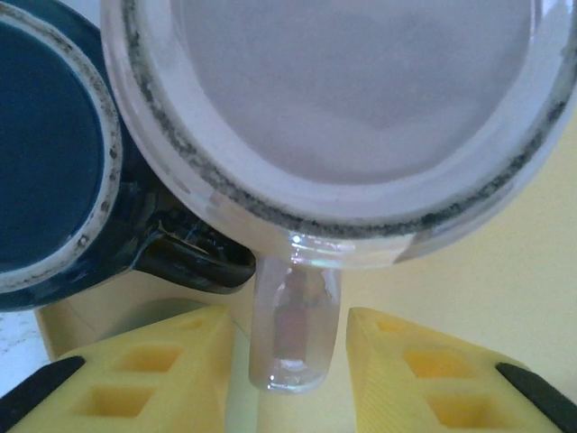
Q: What distance is there between the spot at pixel column 77, row 202 and the spot at pixel column 324, row 296? [mm] Return JSON.
A: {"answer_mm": 63}
Q: I want to know how far the spot at pixel column 68, row 336 is from the camera. [mm] Return JSON.
A: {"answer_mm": 170}
Q: Which lies at the greater depth: the spot at pixel column 413, row 179 or the spot at pixel column 77, row 202? Return JSON.
A: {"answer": "spot at pixel column 77, row 202"}
Q: Distance, the spot at pixel column 119, row 100 to the spot at pixel column 125, row 157? [mm] Return JSON.
A: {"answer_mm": 30}
